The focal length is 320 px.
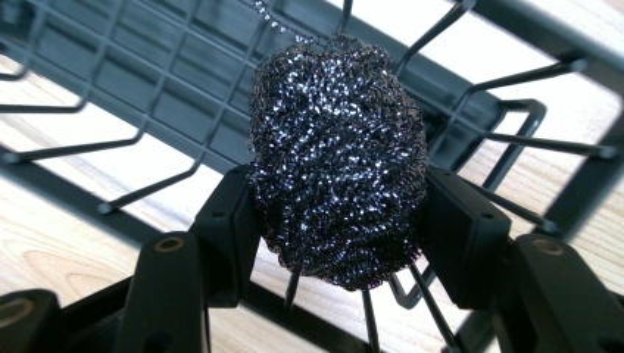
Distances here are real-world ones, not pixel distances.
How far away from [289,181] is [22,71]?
193 millimetres

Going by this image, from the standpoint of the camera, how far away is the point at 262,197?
7.9 cm

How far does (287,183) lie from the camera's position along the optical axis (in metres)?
0.073

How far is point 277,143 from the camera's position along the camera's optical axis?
0.239 feet

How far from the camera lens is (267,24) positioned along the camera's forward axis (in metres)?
0.136

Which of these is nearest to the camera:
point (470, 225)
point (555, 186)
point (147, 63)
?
point (470, 225)

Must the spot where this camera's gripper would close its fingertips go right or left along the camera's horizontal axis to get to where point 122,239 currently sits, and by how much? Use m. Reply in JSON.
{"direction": "left", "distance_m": 0.056}

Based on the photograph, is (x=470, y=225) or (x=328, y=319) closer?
(x=470, y=225)

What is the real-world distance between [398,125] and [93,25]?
0.153m

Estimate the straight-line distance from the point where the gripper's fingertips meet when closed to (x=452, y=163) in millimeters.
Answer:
58

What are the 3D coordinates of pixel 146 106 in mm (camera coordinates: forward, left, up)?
(159, 82, 35)

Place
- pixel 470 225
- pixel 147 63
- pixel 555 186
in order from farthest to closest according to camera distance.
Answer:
pixel 555 186
pixel 147 63
pixel 470 225

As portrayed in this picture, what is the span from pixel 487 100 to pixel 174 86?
0.138 meters

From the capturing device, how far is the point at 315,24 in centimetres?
13.5

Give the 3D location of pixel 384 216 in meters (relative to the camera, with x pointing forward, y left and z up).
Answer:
(0.072, -0.016, -0.009)

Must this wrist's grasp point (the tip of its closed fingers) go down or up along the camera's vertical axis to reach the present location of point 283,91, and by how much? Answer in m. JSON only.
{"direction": "up", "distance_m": 0.025}

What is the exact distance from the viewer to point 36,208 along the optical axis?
0.194 m

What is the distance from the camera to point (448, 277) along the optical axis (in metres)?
0.078

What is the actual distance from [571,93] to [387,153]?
151 mm

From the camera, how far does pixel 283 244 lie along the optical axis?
7.8 centimetres

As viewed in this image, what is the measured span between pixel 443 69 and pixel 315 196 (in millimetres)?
92

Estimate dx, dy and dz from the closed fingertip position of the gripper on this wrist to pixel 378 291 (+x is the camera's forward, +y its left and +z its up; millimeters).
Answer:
(76, -31, -62)

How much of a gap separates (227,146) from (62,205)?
8.4 centimetres

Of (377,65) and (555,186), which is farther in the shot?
(555,186)

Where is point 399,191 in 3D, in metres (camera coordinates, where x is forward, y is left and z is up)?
(0.071, -0.020, -0.004)

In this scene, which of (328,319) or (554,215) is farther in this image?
(328,319)

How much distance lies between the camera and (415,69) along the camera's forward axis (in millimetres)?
130
